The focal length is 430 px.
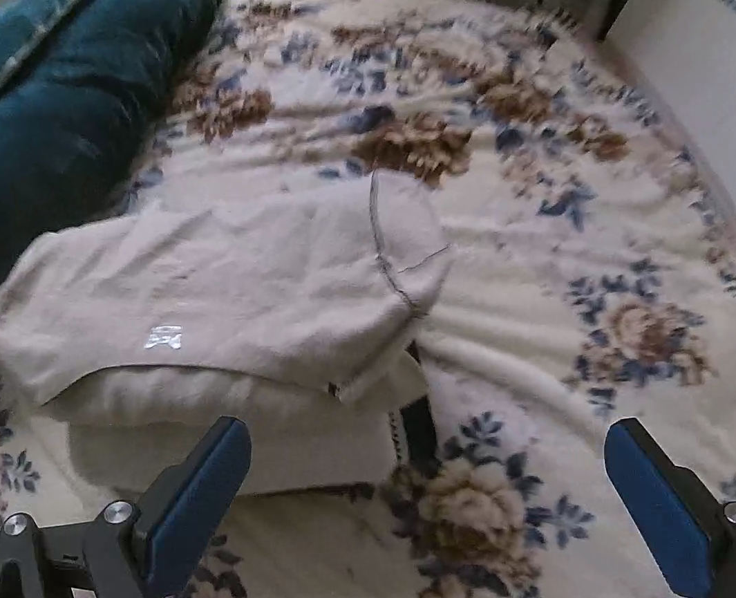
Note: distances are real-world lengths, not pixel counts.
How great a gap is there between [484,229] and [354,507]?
36.8cm

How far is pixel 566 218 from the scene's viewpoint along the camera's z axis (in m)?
0.551

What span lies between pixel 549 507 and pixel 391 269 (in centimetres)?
31.3

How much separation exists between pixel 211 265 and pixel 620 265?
0.509m

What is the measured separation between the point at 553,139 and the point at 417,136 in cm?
23.3

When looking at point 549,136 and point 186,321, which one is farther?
point 549,136

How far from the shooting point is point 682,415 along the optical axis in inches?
15.87

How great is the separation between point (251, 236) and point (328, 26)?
0.737 m

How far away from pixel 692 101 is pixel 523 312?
0.764m

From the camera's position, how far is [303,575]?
351 mm

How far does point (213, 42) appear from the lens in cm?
77.8

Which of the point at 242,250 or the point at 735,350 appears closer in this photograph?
the point at 242,250

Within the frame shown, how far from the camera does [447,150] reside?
0.602 metres

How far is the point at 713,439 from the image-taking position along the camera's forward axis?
0.384m

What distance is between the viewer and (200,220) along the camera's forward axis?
325 mm

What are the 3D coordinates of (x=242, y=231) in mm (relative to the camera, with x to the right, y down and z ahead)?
(-95, -50, 312)

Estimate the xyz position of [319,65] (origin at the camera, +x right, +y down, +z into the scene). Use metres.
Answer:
(-0.103, -0.433, 0.718)

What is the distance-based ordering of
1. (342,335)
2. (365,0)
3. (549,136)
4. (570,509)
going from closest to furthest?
(342,335) → (570,509) → (549,136) → (365,0)

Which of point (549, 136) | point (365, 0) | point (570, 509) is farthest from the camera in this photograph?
point (365, 0)

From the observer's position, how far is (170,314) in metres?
0.278

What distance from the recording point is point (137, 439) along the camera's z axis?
0.282 metres

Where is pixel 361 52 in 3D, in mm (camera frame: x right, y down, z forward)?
(-27, -480, 744)

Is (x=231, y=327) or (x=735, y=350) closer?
(x=231, y=327)
